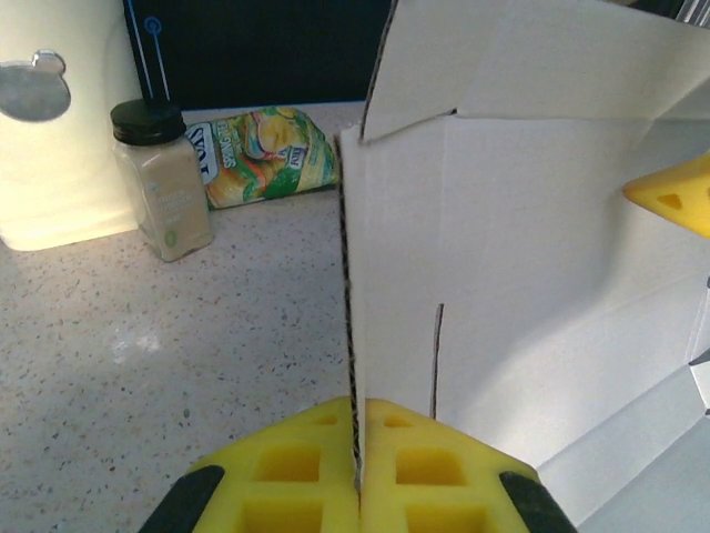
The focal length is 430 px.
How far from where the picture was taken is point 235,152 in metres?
0.39

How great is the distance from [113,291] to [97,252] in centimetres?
4.8

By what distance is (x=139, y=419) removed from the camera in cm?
23.1

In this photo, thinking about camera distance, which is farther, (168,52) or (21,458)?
(168,52)

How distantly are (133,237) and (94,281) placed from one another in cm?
5.1

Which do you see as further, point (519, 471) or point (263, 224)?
point (263, 224)

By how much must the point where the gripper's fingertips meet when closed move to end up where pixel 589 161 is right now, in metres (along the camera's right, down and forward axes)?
(0.068, -0.065, 0.033)

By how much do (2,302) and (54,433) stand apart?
0.12m

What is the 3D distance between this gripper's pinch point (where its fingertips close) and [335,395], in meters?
0.16

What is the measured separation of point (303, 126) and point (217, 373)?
0.26 metres

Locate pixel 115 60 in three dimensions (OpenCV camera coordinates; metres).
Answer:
(-0.151, -0.130, 0.271)

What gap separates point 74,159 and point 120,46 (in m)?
0.08

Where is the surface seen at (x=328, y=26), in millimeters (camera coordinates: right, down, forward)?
(-33, -301, 539)

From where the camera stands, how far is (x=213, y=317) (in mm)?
287

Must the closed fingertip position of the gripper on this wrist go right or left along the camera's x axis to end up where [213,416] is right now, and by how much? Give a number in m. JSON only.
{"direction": "left", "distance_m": 0.079}

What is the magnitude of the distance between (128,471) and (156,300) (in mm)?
116

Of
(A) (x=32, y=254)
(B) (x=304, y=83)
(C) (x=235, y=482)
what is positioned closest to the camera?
(C) (x=235, y=482)

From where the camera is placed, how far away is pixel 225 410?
238mm

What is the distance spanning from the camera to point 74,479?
20.6 centimetres

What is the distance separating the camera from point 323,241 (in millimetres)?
352

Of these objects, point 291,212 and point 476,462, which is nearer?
point 476,462

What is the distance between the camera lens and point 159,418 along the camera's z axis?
0.762ft

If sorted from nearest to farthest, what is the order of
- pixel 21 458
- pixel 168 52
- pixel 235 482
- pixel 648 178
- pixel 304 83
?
pixel 235 482 < pixel 648 178 < pixel 21 458 < pixel 168 52 < pixel 304 83

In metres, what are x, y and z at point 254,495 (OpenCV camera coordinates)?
(-0.013, 0.031, 0.057)

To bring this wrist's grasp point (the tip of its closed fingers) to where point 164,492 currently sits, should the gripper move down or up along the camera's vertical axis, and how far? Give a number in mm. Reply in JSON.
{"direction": "down", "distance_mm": 74}

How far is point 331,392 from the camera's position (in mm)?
252

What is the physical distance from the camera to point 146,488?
0.674 feet
